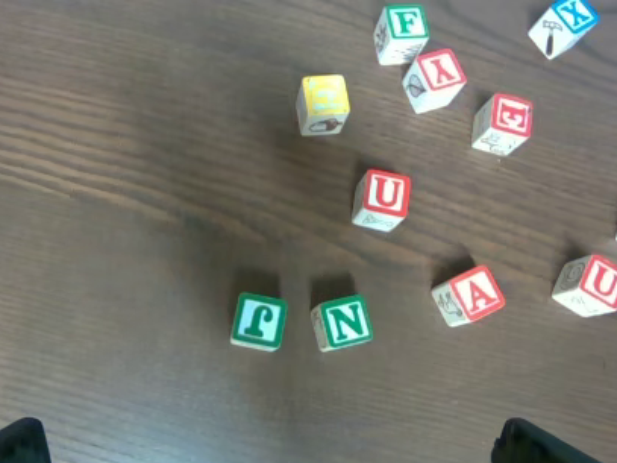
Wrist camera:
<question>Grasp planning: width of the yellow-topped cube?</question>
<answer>3.6 cm.</answer>
